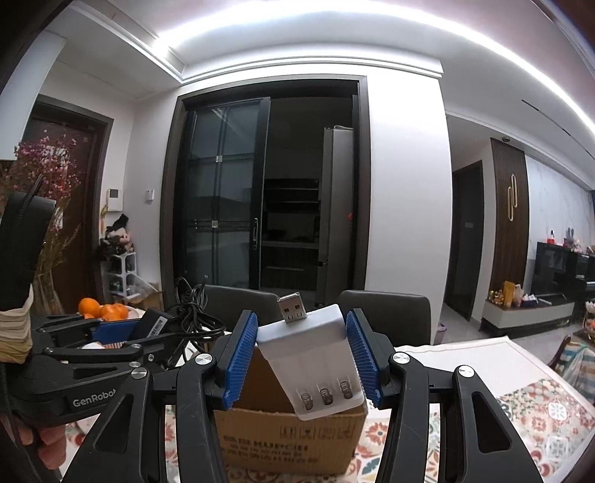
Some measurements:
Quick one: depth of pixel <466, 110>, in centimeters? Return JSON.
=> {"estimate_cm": 154.0}
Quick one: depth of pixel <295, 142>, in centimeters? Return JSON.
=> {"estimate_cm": 278.0}
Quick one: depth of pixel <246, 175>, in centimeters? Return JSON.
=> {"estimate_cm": 153.5}
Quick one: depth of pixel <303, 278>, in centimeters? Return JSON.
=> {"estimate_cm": 337.5}
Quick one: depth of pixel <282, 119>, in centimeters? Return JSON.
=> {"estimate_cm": 212.1}
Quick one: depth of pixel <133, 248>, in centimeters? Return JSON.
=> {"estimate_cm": 159.8}
